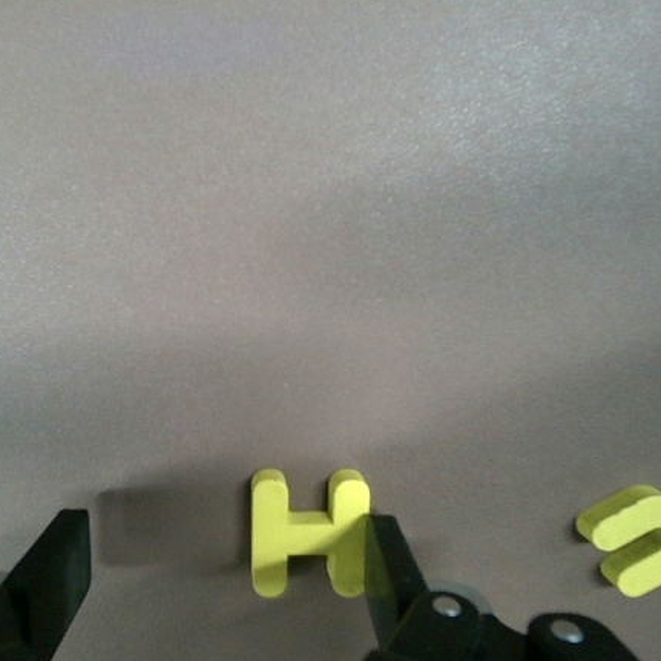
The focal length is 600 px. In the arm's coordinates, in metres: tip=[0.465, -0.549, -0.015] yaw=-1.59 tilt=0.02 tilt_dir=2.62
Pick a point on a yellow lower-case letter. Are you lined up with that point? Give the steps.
Yellow lower-case letter: at (643, 534)
Where the gripper would land: (226, 553)
Error right in the picture ≈ 0.110 m
Error up in the picture ≈ 0.006 m
Picture right, in the arm's axes = (cos(yaw), sin(yaw)) = (cos(-1.59), sin(-1.59)) = (-0.019, -1.000)
Picture up, in the arm's axes = (-sin(yaw), cos(yaw)) = (1.000, -0.019)
Move = error right * picture right + error up * picture up = 0.110 * (-0.019, -1.000) + 0.006 * (1.000, -0.019) = (0.004, -0.110) m
Goal = tip + move = (0.465, -0.549) + (0.004, -0.110) = (0.469, -0.659) m
Distance to move = sqrt(0.004^2 + (-0.110)^2) = 0.110 m
Lined up (within 0.02 m)? 0.110 >= 0.02, so no
